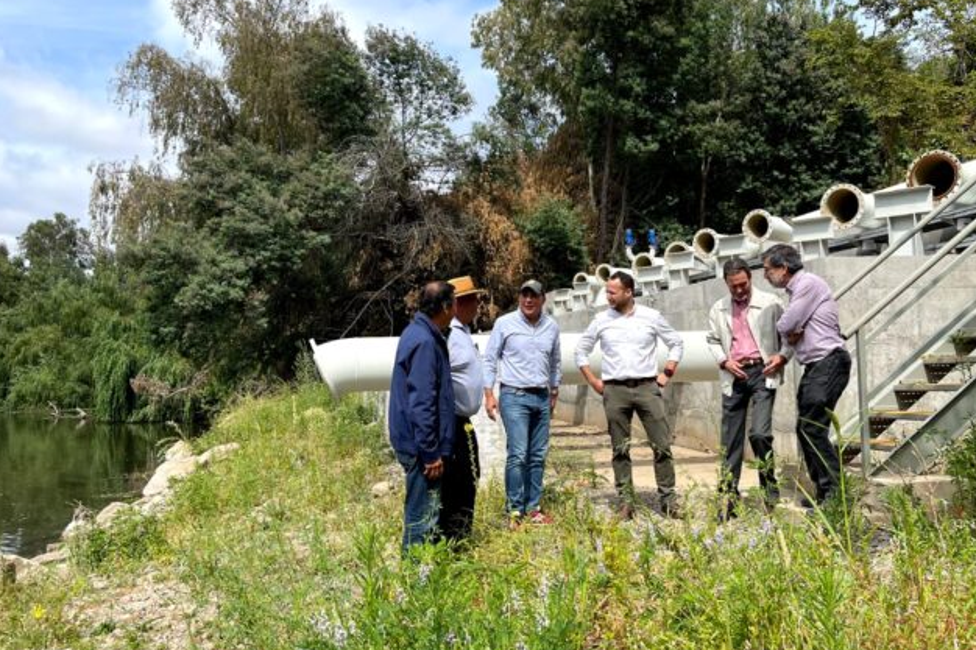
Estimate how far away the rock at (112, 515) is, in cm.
920.3
